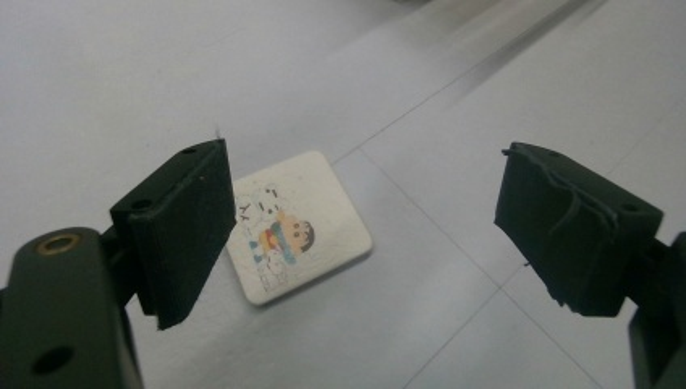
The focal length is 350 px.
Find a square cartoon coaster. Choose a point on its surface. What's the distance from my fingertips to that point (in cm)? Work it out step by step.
Where the fingertips would meet: pixel (358, 179), depth ~ 10.8 cm
Square cartoon coaster: pixel (301, 234), depth ~ 15.0 cm
Ahead = object depth - fingertip depth = 15.0 - 10.8 = 4.2 cm
Right of the fingertips ~ -2.2 cm
Down from the fingertips ~ 2.1 cm
Straight-line distance = sqrt(ahead**2 + right**2 + down**2) = sqrt(4.2**2 + (-2.2)**2 + 2.1**2) = 5.2 cm
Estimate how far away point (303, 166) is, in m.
0.166
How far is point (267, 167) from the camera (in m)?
0.165
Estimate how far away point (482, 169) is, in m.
0.171
